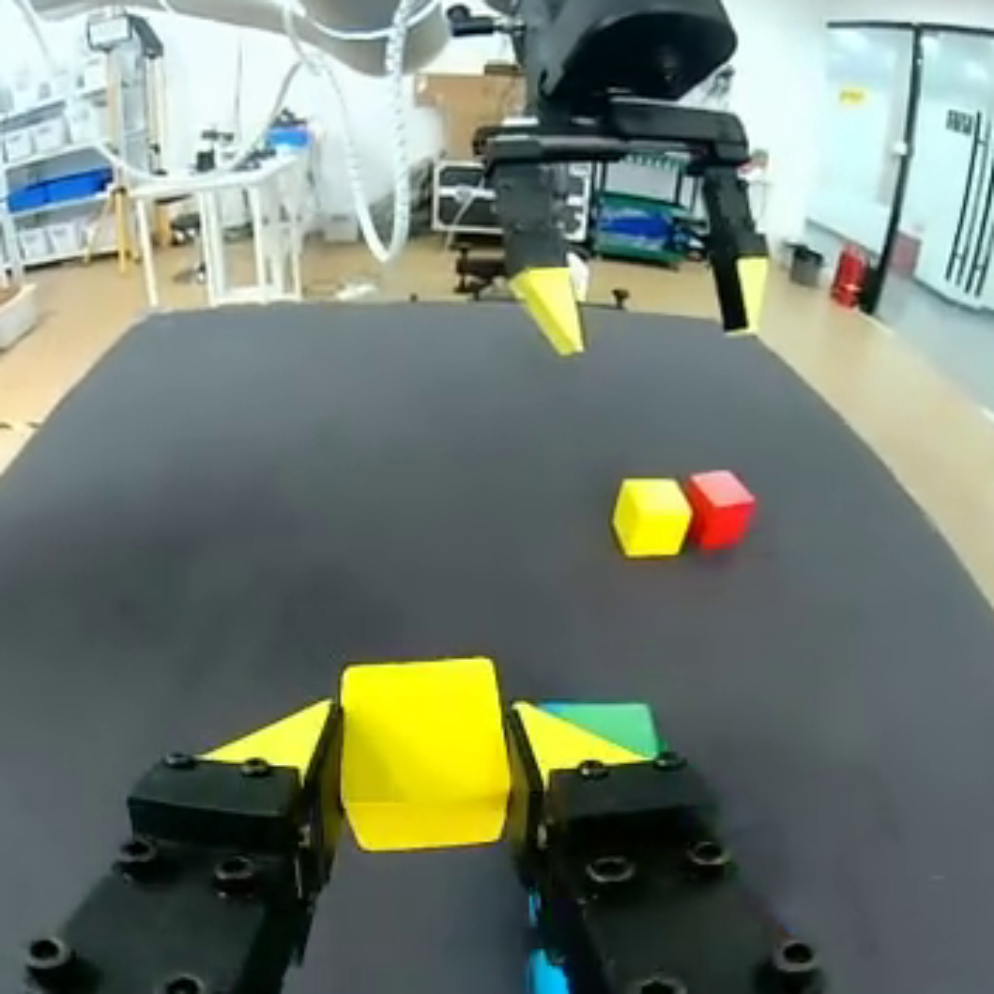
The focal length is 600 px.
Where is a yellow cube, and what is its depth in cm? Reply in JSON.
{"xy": [649, 516], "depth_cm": 29.4}
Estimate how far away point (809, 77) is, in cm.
316.7
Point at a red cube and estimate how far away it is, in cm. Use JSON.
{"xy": [719, 499], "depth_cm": 30.2}
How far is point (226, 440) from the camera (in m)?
0.378
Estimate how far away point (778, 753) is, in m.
0.209
